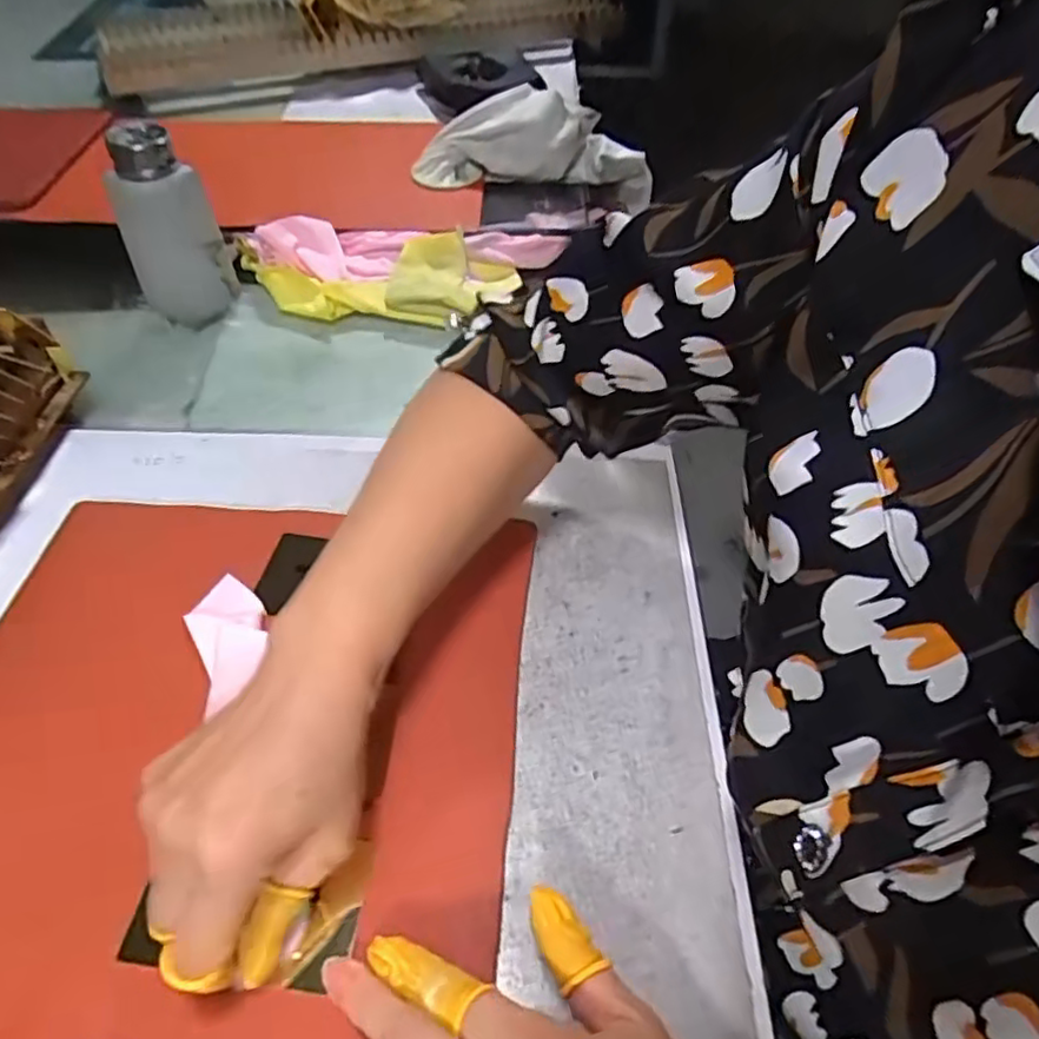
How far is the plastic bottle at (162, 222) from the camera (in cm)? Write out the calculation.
Endpoints: (127, 119), (206, 324)
Actual span: about 15.6 cm
Apparent span = sqrt((206 - 127)^2 + (324 - 119)^2) = 220 px
Focal length: about 720 px
Distance from the camera = focal length * actual span / apparent span = 720 * 15.6 / 220 = 51.1 cm
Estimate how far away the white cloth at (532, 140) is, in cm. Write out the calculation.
Endpoints: (414, 162), (652, 190)
Actual span: about 21.3 cm
Apparent span = sqrt((652 - 414)^2 + (190 - 162)^2) = 240 px
Distance from the camera = focal length * actual span / apparent span = 720 * 21.3 / 240 = 63.9 cm
